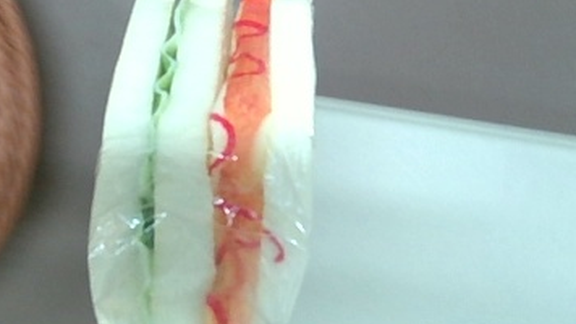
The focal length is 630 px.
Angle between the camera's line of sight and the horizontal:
78 degrees
